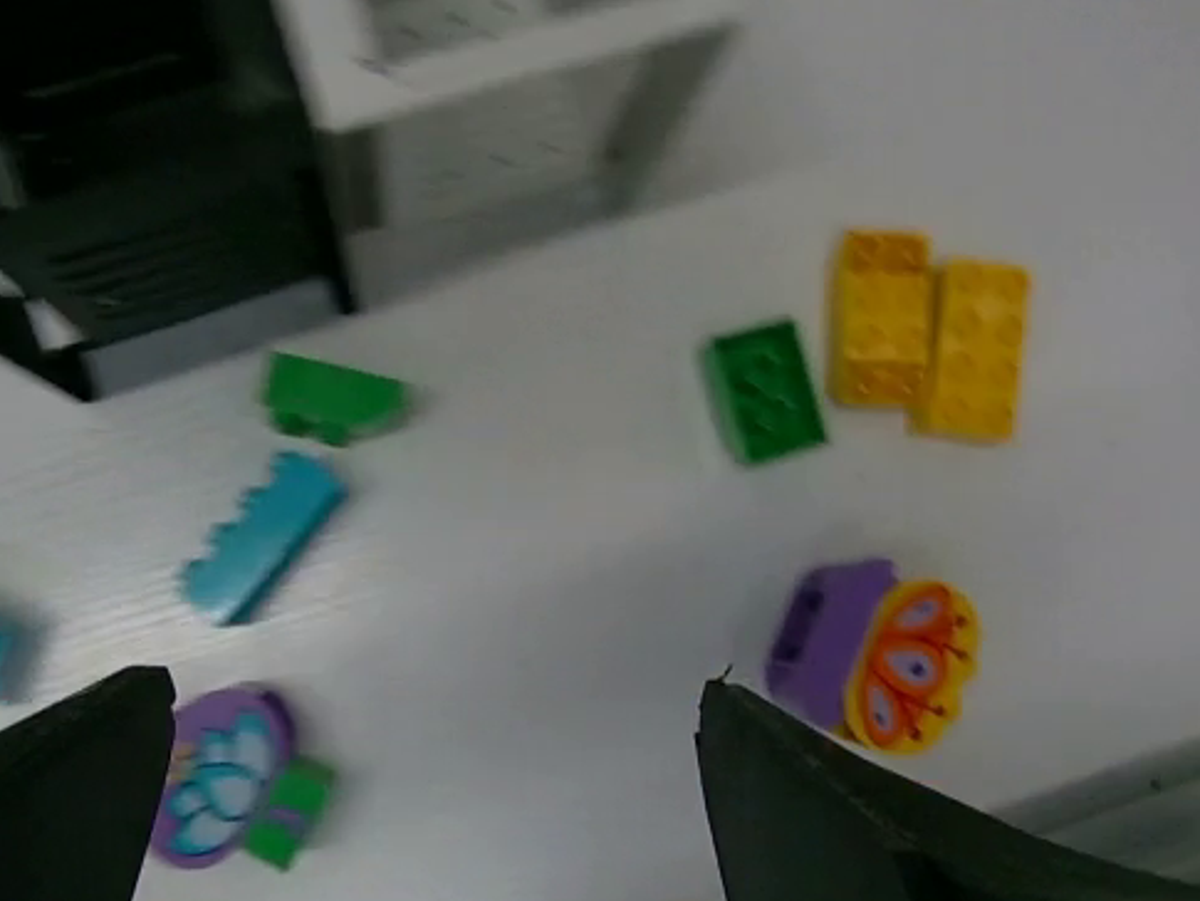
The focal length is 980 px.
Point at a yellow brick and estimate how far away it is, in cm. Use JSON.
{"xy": [882, 266], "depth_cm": 35.0}
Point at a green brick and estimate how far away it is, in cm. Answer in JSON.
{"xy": [760, 389], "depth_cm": 34.5}
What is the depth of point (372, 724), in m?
0.359
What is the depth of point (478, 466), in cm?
36.1
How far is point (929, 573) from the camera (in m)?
0.368
